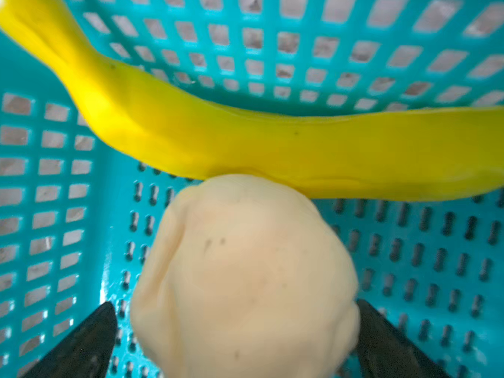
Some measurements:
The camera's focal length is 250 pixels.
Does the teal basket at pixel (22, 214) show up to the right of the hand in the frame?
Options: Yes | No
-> No
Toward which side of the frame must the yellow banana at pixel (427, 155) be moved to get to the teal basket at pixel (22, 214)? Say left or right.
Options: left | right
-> left
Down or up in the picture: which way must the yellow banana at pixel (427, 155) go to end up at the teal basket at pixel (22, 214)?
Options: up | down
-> down
